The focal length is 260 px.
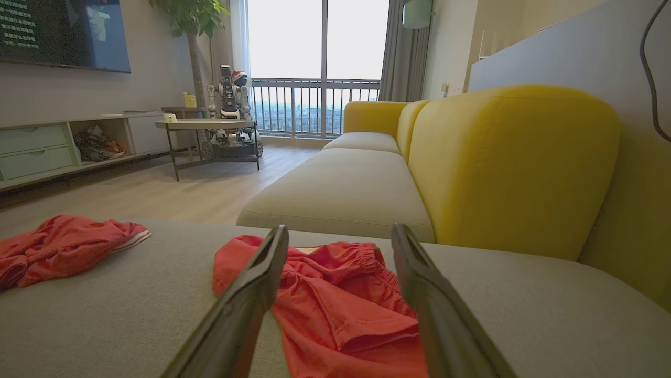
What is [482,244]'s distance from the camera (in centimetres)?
58.9

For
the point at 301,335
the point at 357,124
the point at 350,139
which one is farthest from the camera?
the point at 357,124

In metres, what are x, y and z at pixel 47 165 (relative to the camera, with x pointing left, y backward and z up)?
(1.958, -1.659, 0.306)

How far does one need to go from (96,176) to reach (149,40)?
1.56 metres

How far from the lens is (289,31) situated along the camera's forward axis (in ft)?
11.92

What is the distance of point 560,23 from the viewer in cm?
73.0

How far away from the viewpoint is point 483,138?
0.54 metres

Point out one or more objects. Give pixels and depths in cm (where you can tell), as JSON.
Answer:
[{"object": "shorts", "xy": [335, 293], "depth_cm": 27.2}, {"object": "low cabinet", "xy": [36, 146]}]

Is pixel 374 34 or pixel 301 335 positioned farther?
pixel 374 34

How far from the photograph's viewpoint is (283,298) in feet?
0.91

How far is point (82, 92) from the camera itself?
207.0cm

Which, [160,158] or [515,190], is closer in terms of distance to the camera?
[515,190]

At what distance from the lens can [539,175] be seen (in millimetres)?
513

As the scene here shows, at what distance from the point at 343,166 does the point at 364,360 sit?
984mm

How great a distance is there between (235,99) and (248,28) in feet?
5.41

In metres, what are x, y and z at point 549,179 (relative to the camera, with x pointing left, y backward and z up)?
(-0.432, -0.512, 0.063)

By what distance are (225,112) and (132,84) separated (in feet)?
2.93

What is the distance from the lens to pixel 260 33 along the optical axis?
12.160 ft
